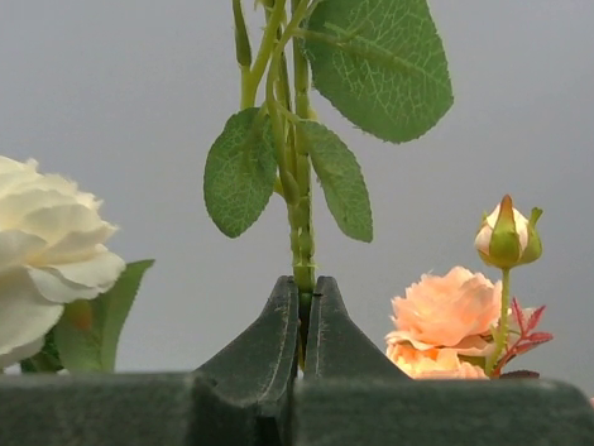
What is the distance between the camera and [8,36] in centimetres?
55.8

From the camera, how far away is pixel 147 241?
0.594 meters

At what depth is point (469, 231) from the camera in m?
0.550

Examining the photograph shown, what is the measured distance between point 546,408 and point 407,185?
0.531 m

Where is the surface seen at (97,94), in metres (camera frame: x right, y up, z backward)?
(-0.220, 0.143, -0.565)

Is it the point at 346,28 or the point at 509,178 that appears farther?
the point at 509,178

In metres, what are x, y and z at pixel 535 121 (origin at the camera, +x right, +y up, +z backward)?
(0.259, 0.110, -0.521)

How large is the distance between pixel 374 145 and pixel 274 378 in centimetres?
48.7

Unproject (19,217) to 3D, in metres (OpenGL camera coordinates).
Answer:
(-0.073, 0.001, -0.136)

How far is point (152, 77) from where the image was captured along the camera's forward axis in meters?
0.555

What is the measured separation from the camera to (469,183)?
54.1 centimetres

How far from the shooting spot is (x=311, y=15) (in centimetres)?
11.0

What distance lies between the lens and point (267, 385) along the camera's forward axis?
7.3 centimetres

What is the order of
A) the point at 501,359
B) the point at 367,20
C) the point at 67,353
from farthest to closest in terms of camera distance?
the point at 501,359 > the point at 67,353 > the point at 367,20

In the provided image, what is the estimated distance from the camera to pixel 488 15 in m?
0.507

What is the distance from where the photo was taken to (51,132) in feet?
1.899

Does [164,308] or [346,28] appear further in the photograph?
[164,308]

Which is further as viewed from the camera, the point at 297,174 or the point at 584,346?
the point at 584,346

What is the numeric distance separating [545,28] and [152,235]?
491 millimetres

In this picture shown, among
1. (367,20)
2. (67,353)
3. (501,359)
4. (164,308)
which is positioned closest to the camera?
(367,20)

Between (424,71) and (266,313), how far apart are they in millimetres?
64

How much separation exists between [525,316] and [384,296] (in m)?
0.353

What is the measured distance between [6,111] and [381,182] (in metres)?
0.429
